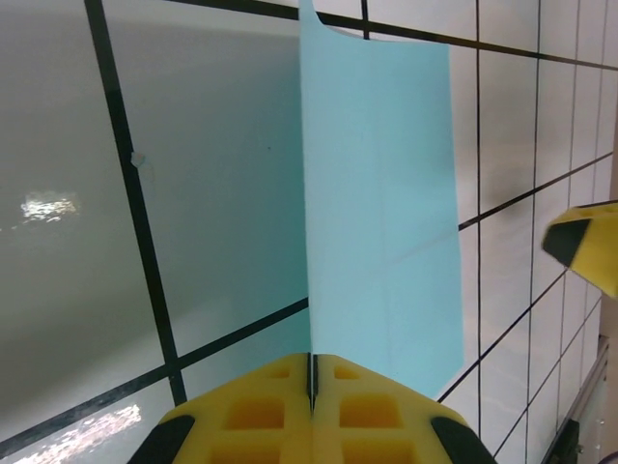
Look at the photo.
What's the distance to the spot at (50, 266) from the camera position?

3.4 inches

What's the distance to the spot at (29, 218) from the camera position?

3.3 inches

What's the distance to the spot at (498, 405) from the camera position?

11.7 inches

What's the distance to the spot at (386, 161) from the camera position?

6.6 inches

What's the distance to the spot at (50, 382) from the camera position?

3.5 inches

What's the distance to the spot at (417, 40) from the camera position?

6.9 inches

